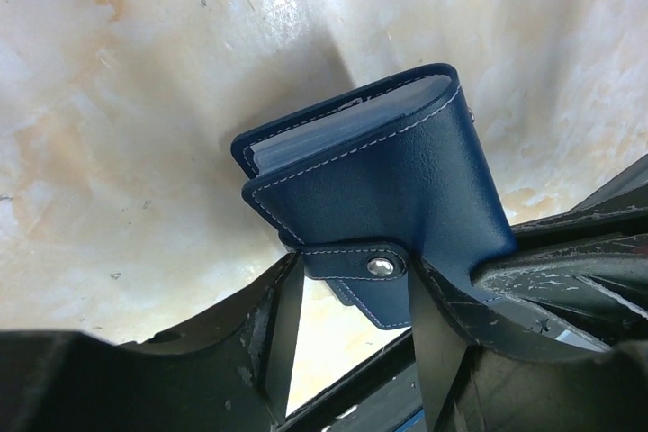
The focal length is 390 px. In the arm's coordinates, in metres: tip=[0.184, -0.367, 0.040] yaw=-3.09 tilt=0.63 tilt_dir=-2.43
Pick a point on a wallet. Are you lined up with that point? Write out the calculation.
Wallet: pixel (369, 186)
Where the gripper would land if it went straight down: (352, 266)
Offset right in the image ≈ -0.002 m
Offset up in the image ≈ 0.039 m
Image right, in the arm's axes = (cos(yaw), sin(yaw)) = (cos(-3.09), sin(-3.09)) = (-0.999, -0.052)
Image up, in the arm's axes = (-sin(yaw), cos(yaw)) = (0.052, -0.999)
Move = offset right × image right + offset up × image up = -0.002 × (-0.999, -0.052) + 0.039 × (0.052, -0.999) = (0.004, -0.039) m
Target = tip + move = (0.184, -0.367) + (0.004, -0.039) = (0.188, -0.406) m
Length of the move = √(0.004² + (-0.039)²) = 0.039 m
Lined up (within 0.02 m)? 0.039 ≥ 0.02, so no
